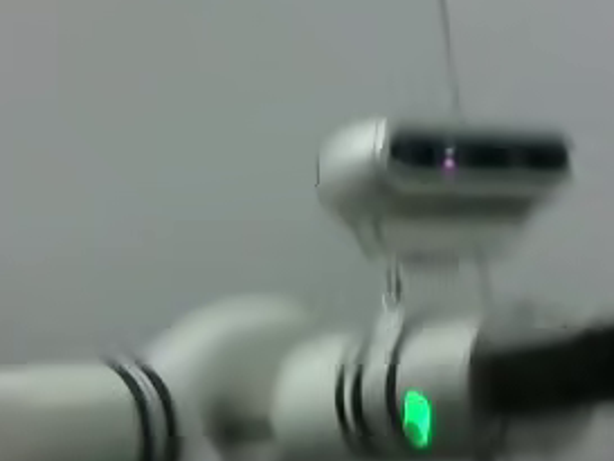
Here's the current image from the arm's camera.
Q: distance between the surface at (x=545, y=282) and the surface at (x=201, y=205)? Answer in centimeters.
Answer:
Around 19.7 centimetres, point to point.
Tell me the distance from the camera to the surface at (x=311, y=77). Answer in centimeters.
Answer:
Estimated at 76.5 centimetres.
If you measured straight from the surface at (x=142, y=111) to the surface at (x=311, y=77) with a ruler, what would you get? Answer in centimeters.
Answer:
That's roughly 9.5 centimetres.
